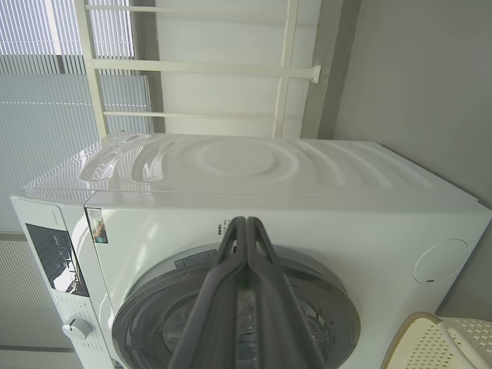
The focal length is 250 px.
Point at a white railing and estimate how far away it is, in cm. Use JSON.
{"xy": [283, 72], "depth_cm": 101.0}
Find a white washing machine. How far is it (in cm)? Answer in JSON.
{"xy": [375, 227], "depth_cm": 40.1}
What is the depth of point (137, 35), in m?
1.015
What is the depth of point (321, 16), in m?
1.017
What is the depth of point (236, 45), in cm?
103.7
